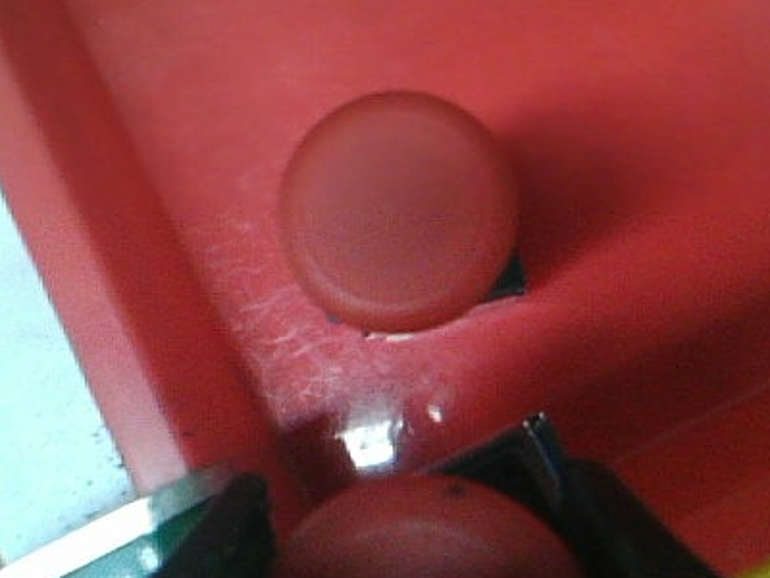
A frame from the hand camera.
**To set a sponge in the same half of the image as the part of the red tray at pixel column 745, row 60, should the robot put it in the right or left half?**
right

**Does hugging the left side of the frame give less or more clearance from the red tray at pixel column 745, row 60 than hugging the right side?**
more

